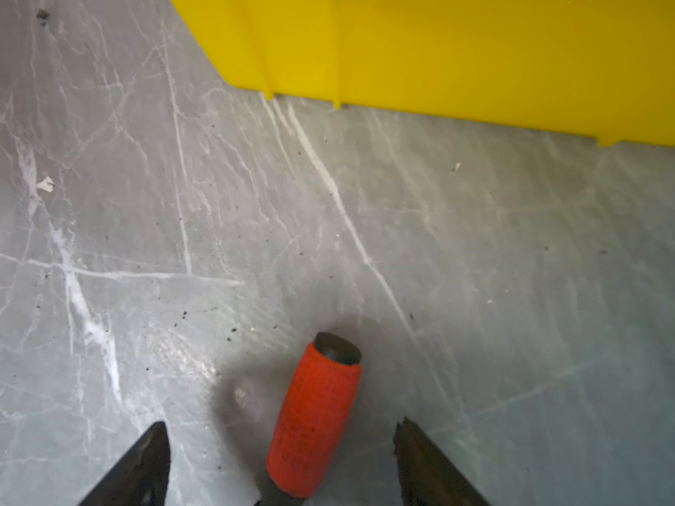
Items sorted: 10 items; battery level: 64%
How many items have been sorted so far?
10 items have been sorted so far.
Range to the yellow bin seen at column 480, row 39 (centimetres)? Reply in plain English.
Close to 7.3 centimetres.
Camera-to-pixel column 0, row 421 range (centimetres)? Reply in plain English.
The depth is 10.9 centimetres.
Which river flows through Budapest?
The Danube flows through Budapest.
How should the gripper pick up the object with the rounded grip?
Close the fingers around its sides.
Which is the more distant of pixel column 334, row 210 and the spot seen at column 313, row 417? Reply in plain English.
My answer is pixel column 334, row 210.
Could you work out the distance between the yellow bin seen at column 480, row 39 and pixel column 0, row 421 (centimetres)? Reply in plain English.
roughly 19.8 centimetres
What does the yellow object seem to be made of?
Smooth, hard plastic.
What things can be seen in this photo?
There is a red handle with dark ends, part of a yellow bin, a grey marbled surface and two dark gripper fingertips.
